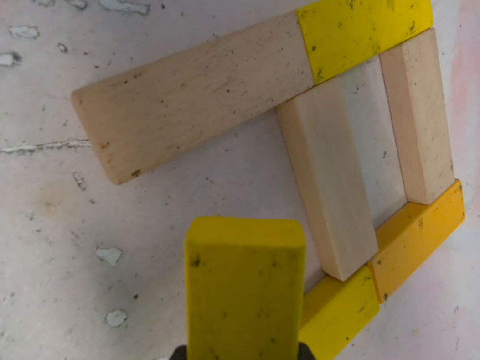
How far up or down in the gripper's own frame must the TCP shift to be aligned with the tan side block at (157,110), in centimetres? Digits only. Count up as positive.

6.0

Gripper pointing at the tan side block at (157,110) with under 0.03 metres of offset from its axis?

no

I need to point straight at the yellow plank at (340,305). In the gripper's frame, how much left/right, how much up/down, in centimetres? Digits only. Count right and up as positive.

[5.0, -3.7]

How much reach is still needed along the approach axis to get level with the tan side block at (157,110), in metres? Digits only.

0.037

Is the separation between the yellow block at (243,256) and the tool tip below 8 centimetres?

yes

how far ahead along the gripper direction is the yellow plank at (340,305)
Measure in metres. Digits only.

0.048

